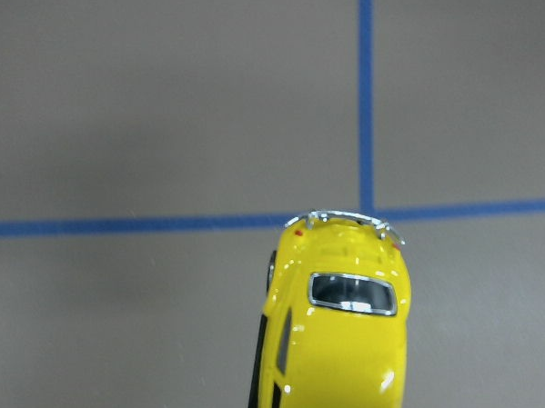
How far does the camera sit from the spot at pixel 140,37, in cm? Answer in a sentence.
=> From the viewpoint of this photo, the spot at pixel 140,37 is 26.6cm away.
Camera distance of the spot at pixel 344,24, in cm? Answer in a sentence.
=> From where the picture was taken, the spot at pixel 344,24 is about 28.4cm away.
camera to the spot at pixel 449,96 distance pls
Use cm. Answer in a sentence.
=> The spot at pixel 449,96 lies at roughly 29.5cm from the camera.
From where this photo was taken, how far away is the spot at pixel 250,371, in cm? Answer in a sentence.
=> The camera sees the spot at pixel 250,371 at a depth of 27.8cm.
